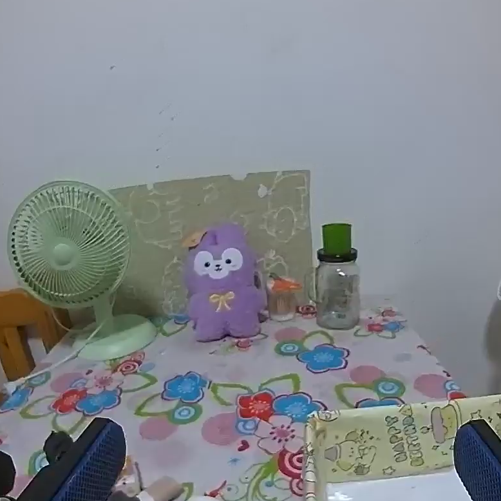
[request] To centre the light green round desk fan, which direction would be counterproductive to pan, left or right?
A) right
B) left
[reply] A
[request] If the arm picks up objects in order from the right of the image to the left, which does it grab first, the purple plush toy or the light green round desk fan?
A) the purple plush toy
B) the light green round desk fan
[reply] A
